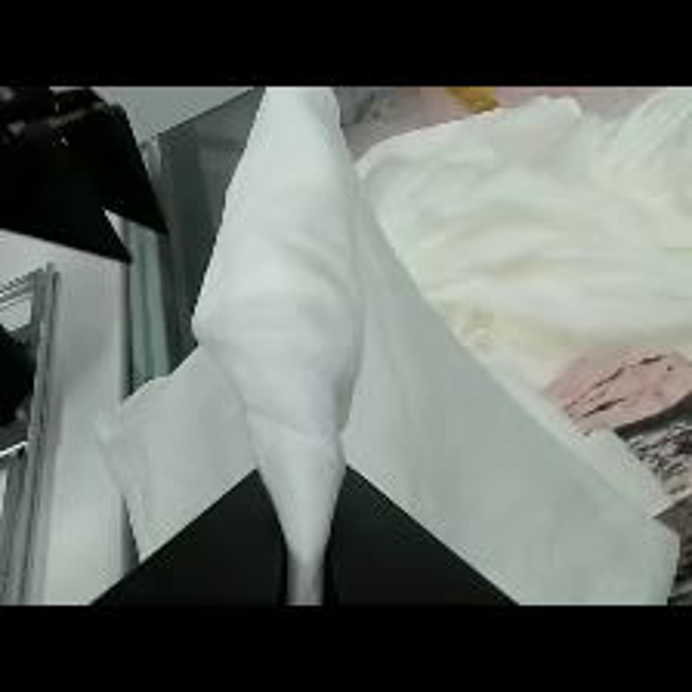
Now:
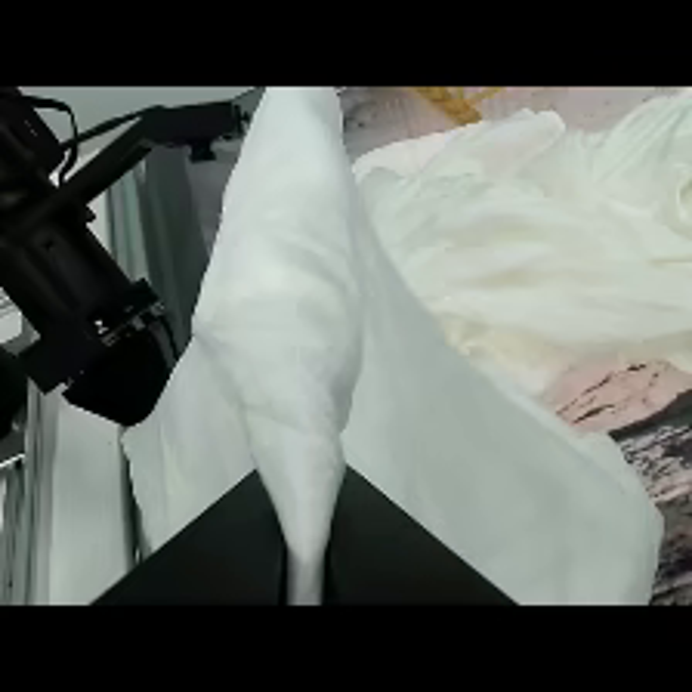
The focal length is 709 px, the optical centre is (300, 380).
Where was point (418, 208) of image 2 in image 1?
[426, 195]
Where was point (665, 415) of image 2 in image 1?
[679, 410]
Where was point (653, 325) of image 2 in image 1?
[665, 316]
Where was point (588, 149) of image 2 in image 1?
[603, 136]
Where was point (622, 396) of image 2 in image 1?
[634, 390]
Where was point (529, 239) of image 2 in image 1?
[538, 227]
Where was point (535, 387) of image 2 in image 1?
[543, 379]
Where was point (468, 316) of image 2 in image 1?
[474, 305]
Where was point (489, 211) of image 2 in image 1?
[498, 198]
